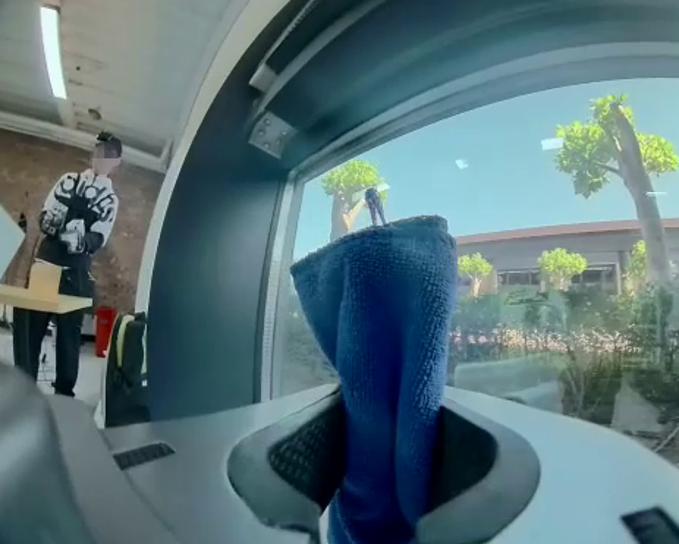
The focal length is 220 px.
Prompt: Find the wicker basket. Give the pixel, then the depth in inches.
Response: Not in view.

Prompt: What's the depth to the cloth?
Response: 2.8 inches.

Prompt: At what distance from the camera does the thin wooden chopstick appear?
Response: No thin wooden chopstick in view.

